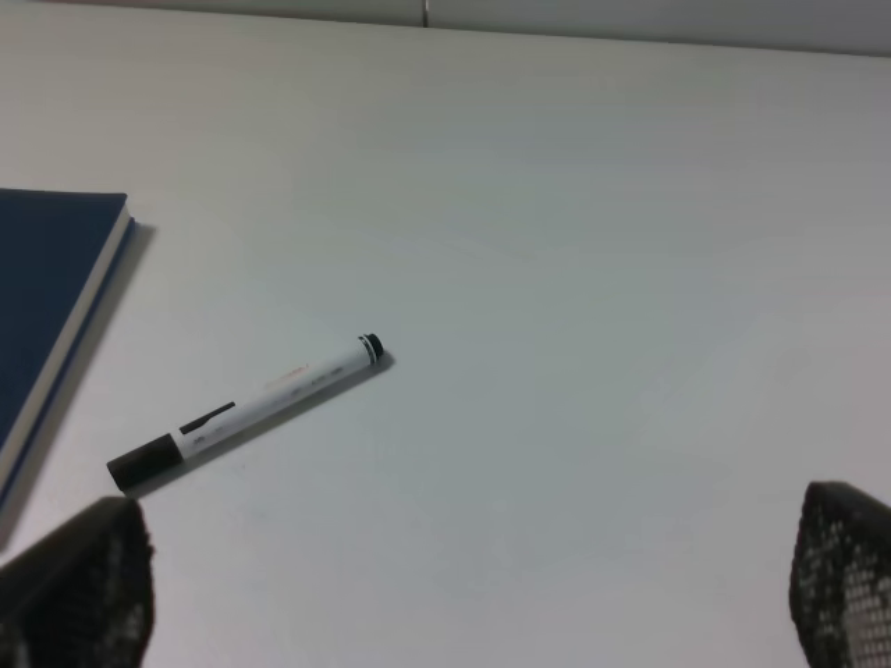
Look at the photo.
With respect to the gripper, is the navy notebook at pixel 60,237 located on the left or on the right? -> left
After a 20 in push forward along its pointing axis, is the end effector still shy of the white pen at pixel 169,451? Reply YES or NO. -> NO
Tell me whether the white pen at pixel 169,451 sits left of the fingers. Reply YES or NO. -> YES
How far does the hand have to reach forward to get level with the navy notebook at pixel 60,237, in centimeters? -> ~36.3 cm
